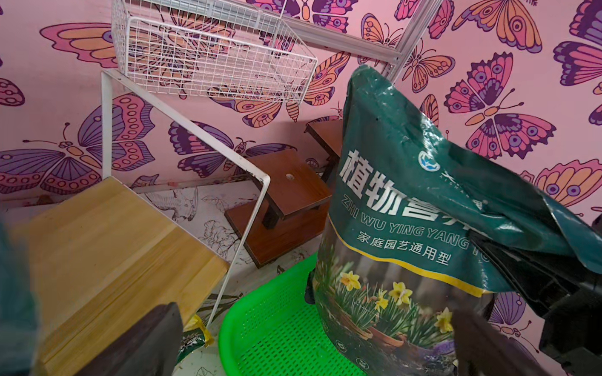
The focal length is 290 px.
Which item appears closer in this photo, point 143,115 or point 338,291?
point 338,291

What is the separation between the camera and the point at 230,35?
1.722 ft

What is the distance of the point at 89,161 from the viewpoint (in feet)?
1.847

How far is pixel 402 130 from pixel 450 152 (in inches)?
1.53

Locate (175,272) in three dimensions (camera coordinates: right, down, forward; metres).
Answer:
(-0.141, 0.087, 0.344)

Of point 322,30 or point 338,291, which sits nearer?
point 338,291

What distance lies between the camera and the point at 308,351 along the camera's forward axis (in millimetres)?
551

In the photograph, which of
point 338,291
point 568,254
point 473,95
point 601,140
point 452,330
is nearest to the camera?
point 568,254

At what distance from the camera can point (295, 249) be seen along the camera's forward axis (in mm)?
702

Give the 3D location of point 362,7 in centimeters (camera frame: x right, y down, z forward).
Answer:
(14.2, -39.0, 61.9)

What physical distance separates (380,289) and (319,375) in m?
0.338

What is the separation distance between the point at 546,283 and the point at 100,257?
41.1 cm

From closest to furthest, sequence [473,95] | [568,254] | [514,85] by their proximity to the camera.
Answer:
1. [568,254]
2. [514,85]
3. [473,95]

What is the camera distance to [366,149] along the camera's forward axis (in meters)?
0.242

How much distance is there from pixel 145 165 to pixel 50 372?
0.433 metres

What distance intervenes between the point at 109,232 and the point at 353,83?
311 mm

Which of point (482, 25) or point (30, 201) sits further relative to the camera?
point (482, 25)

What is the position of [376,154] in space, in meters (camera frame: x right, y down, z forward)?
(0.063, -0.027, 0.234)

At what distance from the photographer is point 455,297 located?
0.250 meters

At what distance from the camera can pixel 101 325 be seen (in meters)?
0.288

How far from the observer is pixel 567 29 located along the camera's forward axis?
502 mm

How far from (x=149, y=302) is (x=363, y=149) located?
261 mm

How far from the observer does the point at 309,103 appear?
753mm
